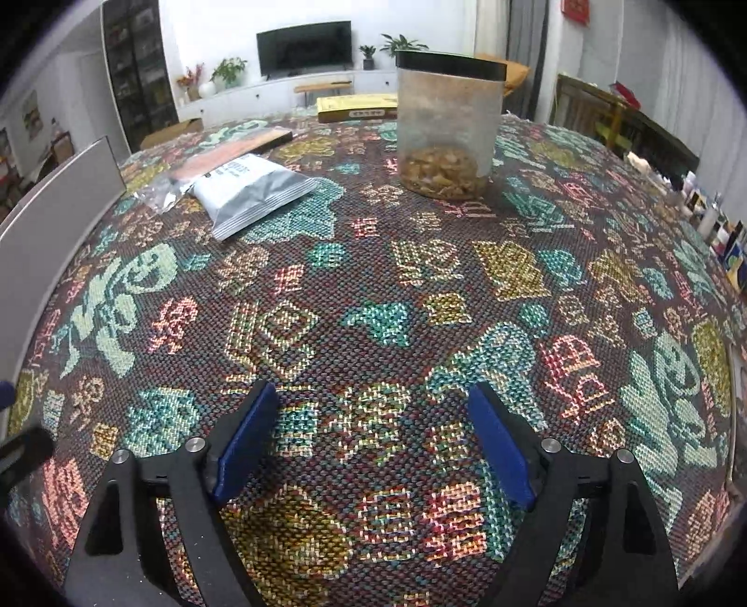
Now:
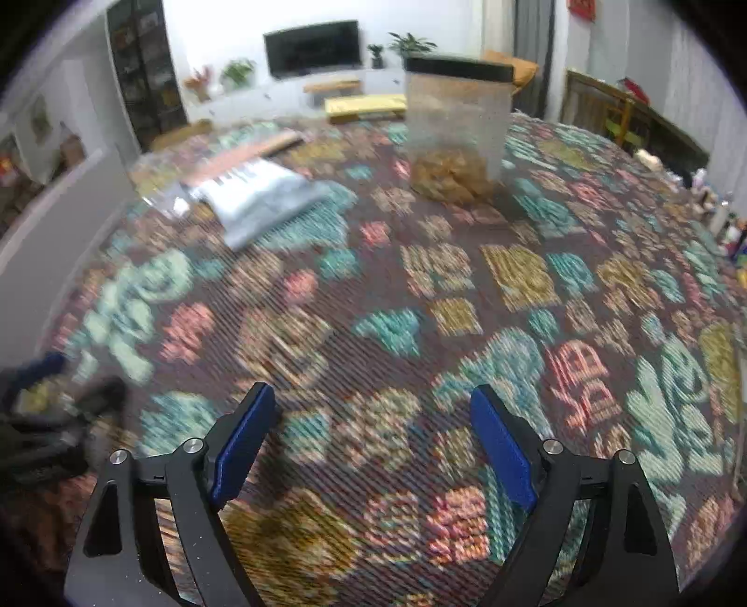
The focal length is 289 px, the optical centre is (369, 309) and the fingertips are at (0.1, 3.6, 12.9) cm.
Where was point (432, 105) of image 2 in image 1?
[423, 104]
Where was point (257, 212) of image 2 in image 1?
[246, 206]
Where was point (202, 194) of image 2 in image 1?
[192, 189]
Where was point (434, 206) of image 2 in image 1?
[424, 202]
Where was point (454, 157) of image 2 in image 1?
[444, 154]
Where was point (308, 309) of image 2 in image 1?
[297, 303]
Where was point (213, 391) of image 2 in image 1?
[200, 385]
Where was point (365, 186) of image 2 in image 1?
[355, 182]
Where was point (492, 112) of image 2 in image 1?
[483, 113]
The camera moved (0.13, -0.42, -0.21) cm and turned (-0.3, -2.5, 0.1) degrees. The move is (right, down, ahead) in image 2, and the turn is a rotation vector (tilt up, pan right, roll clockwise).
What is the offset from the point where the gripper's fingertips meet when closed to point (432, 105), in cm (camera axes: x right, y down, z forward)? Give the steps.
Same point in image 1: (423, 104)
Lens distortion: too large to triangulate
Depth by eye ~ 15.6 cm
Right of the camera ~ 4.2 cm
Down from the camera ~ -13.8 cm
Offset = (right, down, depth) - fingertips = (4.2, -13.8, 15.6) - (0.1, 3.6, 12.9) = (4.1, -17.4, 2.7) cm
If I closed now, would that point be between the fingertips? no
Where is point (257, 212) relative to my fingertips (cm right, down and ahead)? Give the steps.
Same point in image 1: (246, 206)
Lens distortion: too large to triangulate
Depth by eye ~ 18.7 cm
Right of the camera ~ -8.0 cm
Down from the camera ~ -6.9 cm
Offset = (right, down, depth) - fingertips = (-8.0, -6.9, 18.7) - (0.1, 3.6, 12.9) = (-8.1, -10.5, 5.8) cm
If I closed now, would that point be between the fingertips? no
